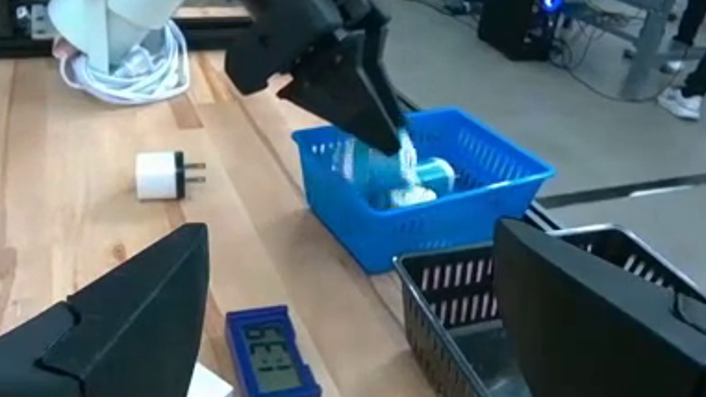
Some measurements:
Looking at this frame, how far are the fingertips from the blue bin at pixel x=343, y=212 in cm? Return JSON.
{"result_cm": 28.3}
